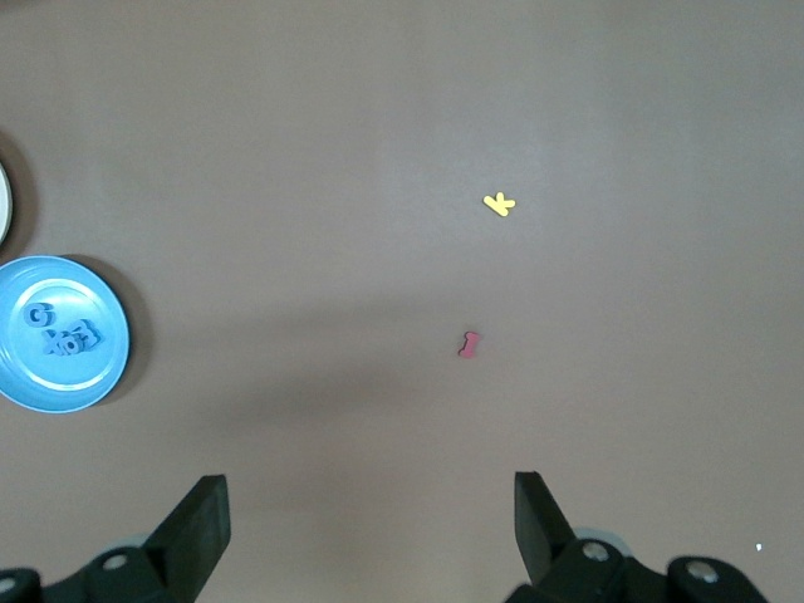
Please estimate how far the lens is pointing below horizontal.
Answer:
83°.
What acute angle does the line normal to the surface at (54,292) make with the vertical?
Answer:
2°.
